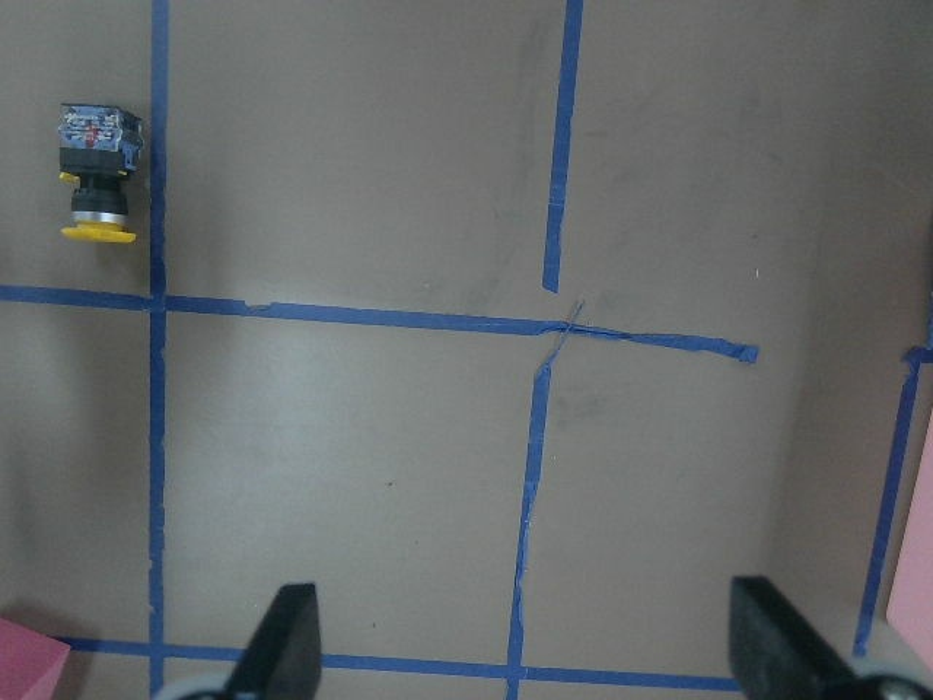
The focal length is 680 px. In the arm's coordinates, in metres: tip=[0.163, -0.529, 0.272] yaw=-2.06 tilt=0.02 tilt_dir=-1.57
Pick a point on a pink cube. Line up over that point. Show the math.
Pink cube: pixel (34, 656)
Going straight down, the gripper lands at: (485, 402)
Error right in the picture ~ -0.296 m
Error up in the picture ~ -0.159 m
Picture right, in the arm's axes = (cos(yaw), sin(yaw)) = (cos(-2.06), sin(-2.06)) = (-0.470, -0.883)
Picture up, in the arm's axes = (-sin(yaw), cos(yaw)) = (0.883, -0.470)
Move = error right * picture right + error up * picture up = -0.296 * (-0.470, -0.883) + (-0.159) * (0.883, -0.470) = (-0.001, 0.336) m
Goal = tip + move = (0.163, -0.529) + (-0.001, 0.336) = (0.162, -0.193) m
Distance to move = sqrt((-0.001)**2 + 0.336**2) = 0.336 m
Lined up to begin with (within 0.02 m)? 0.336 >= 0.02, so no
